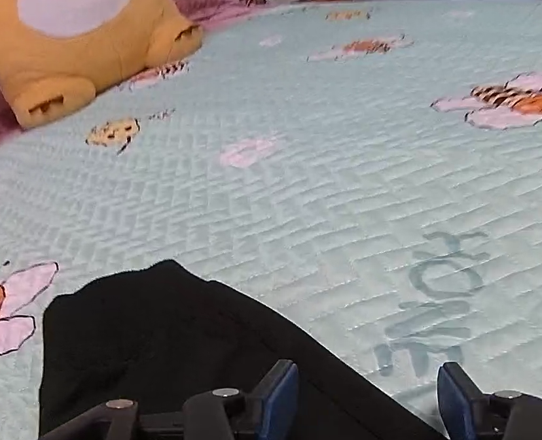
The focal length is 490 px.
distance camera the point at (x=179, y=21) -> Around 36.1 inches.
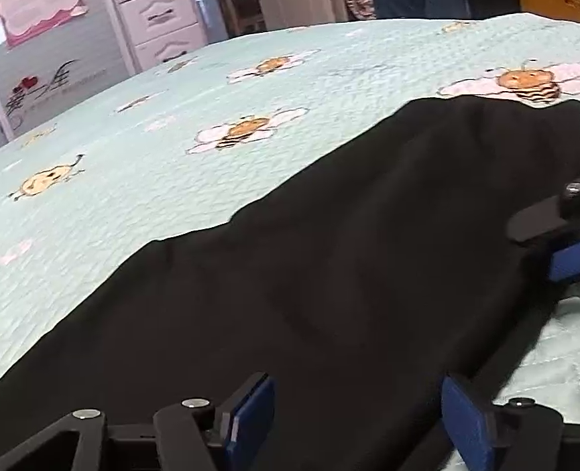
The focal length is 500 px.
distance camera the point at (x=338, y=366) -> Around 8.1 inches.
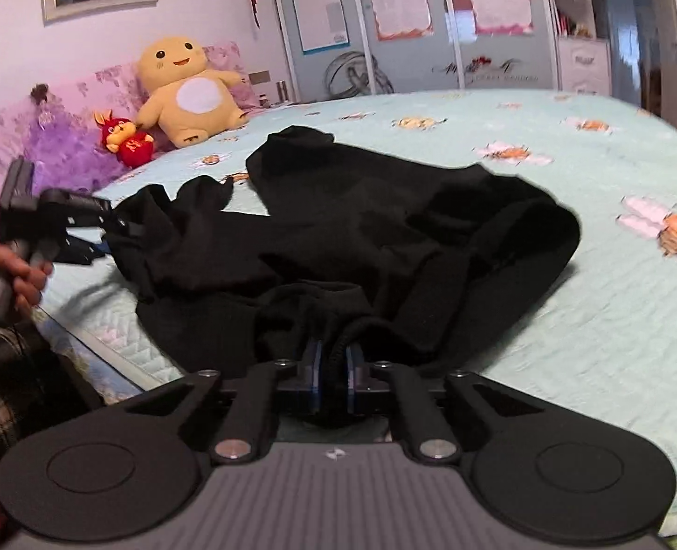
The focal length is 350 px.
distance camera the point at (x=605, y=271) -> Around 9.3 inches.
